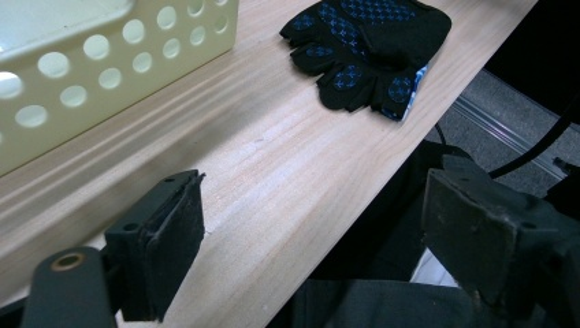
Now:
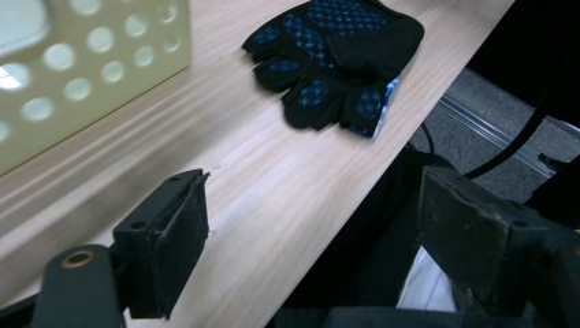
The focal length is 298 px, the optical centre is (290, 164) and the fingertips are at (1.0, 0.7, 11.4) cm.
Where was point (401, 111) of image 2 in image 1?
[427, 98]
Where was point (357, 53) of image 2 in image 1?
[389, 42]
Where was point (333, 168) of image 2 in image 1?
[365, 146]
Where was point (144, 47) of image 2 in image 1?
[198, 27]
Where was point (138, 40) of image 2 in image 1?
[195, 20]
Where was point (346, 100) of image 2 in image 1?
[378, 85]
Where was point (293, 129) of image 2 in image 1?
[327, 109]
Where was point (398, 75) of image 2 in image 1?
[426, 64]
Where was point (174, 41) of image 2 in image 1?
[223, 24]
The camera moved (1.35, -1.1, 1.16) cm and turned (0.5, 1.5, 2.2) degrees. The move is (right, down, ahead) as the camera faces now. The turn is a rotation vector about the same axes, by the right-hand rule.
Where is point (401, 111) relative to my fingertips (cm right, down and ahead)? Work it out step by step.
Same point in image 1: (427, 98)
Lens distortion: small
Corrected for the turn = (427, 98) rotated by (-0.5, -1.5, -2.2) degrees = (415, 96)
Disparity in y = 96 − 111 = -15 px
Pixels from centre = 96 − 164 = -68 px
Depth = (focal length × move down − pixels from centre × move ahead) / disparity = (298 × (-1.1) − (-68) × 1.16) / (-15) = (-327.8 − (-78.88)) / (-15) = -248.92 / (-15) = 16.6 cm
Right of the camera = (x − centre x) × depth / focal length = (401 − 290) × 16.6 / 298 = 6.2 cm
Down from the camera = (y − centre y) × depth / focal length = (111 − 164) × 16.6 / 298 = -3.0 cm
Offset = (right, down, depth) − fingertips = (6.2, -3.0, 16.6) − (1.0, 0.7, 11.4) = (5.2, -3.7, 5.2) cm
Between the fingers? no
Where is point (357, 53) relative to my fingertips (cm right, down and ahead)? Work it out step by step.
Same point in image 1: (389, 42)
Lens distortion: small
Corrected for the turn = (389, 42) rotated by (-0.5, -1.5, -2.2) degrees = (375, 42)
Disparity in x = 375 − 357 = 18 px
Pixels from centre = 375 − 290 = 85 px
Depth = (focal length × move right − pixels from centre × move ahead) / disparity = (298 × 1.35 − 85 × 1.16) / 18 = (402.3 − 98.6) / 18 = 303.7 / 18 = 16.9 cm
Right of the camera = (x − centre x) × depth / focal length = (357 − 290) × 16.9 / 298 = 3.8 cm
Down from the camera = (y − centre y) × depth / focal length = (53 − 164) × 16.9 / 298 = -6.3 cm
Offset = (right, down, depth) − fingertips = (3.8, -6.3, 16.9) − (1.0, 0.7, 11.4) = (2.8, -7.0, 5.5) cm
Between the fingers? no
